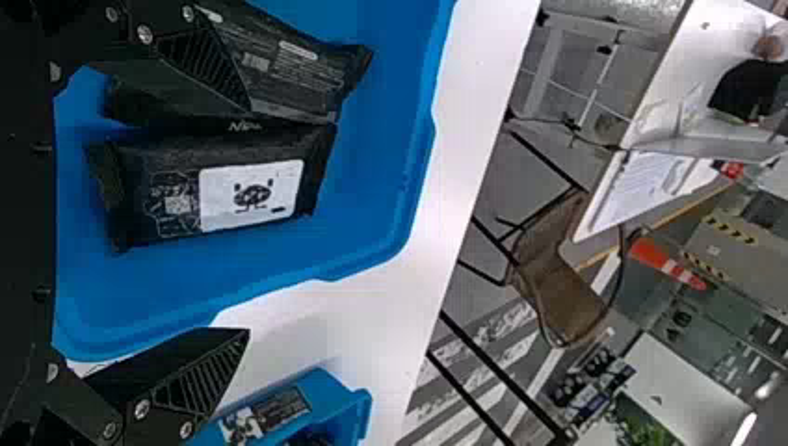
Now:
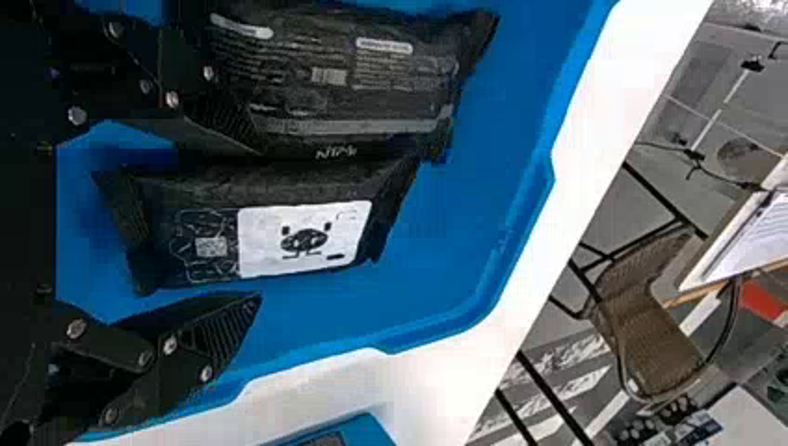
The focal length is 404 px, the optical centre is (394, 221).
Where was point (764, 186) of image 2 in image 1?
[622, 146]
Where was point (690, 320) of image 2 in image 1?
[599, 279]
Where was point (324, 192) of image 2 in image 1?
[266, 153]
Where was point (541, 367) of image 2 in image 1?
[479, 340]
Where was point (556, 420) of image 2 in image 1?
[500, 388]
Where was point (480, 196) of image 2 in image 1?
[386, 150]
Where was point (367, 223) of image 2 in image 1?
[301, 180]
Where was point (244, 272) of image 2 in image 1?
[204, 226]
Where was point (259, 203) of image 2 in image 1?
[215, 164]
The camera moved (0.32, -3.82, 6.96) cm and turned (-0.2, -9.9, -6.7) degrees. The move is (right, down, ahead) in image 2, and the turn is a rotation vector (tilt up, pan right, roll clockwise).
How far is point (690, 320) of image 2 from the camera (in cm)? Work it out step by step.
In image 1: (599, 279)
Lens distortion: small
Without the rotation = (599, 279) rotated by (0.2, 9.9, 6.7) degrees = (686, 314)
Parallax in y = 314 - 320 = -6 px, too small to triangulate
Depth ~ 391.1 cm
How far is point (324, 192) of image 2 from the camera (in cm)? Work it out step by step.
In image 1: (266, 153)
Lens distortion: small
Without the rotation = (266, 153) rotated by (0.2, 9.9, 6.7) degrees = (348, 144)
Parallax in y = 144 - 192 = -48 px
Pixels from centre = 144 - 221 = -77 px
Depth = (focal length * move down - pixels from centre * move ahead) / parallax = (404 * (-3.82) - (-77) * 6.96) / (-48) = (-1543.28 - (-535.92)) / (-48) = -1007.36 / (-48) = 21.0 cm
